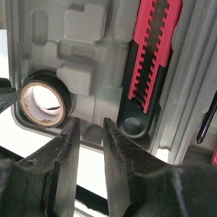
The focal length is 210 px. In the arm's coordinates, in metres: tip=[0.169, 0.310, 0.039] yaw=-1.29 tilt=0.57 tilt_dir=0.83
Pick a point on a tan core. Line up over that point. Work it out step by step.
Tan core: at (63, 91)
Going straight down, the gripper lands at: (100, 107)
Gap right in the picture ≈ -0.025 m
Gap up in the picture ≈ 0.014 m
Picture right, in the arm's axes = (cos(yaw), sin(yaw)) = (cos(-1.29), sin(-1.29)) = (0.277, -0.961)
Picture up, in the arm's axes = (-sin(yaw), cos(yaw)) = (0.961, 0.277)
Move = gap right × picture right + gap up × picture up = -0.025 × (0.277, -0.961) + 0.014 × (0.961, 0.277) = (0.007, 0.028) m
New position = tip + move = (0.169, 0.310) + (0.007, 0.028) = (0.176, 0.338) m
Length of the move = √(0.007² + 0.028²) = 0.029 m
Lined up before the move (within 0.02 m)? 0.029 ≥ 0.02, so no
